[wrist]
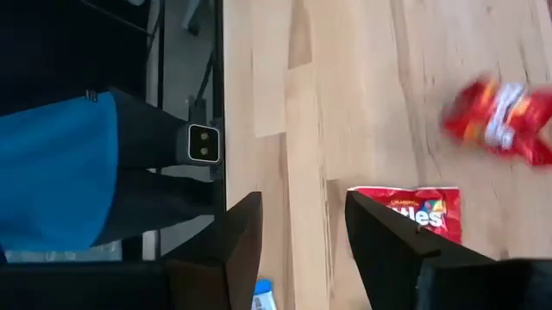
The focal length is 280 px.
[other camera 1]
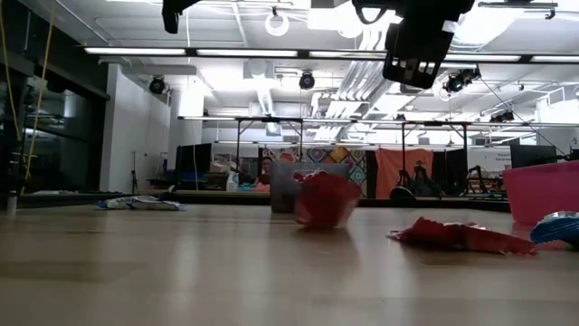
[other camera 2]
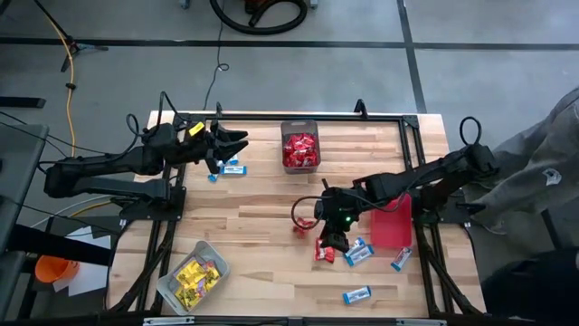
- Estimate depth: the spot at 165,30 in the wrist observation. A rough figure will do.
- 207 cm
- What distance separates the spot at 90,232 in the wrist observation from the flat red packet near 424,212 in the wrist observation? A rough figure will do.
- 69 cm
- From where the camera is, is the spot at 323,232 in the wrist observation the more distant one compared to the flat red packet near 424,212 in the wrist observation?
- Yes
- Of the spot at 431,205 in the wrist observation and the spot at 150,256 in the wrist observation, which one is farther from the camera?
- The spot at 150,256 in the wrist observation
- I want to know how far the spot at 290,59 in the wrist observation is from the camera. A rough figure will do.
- 31 cm
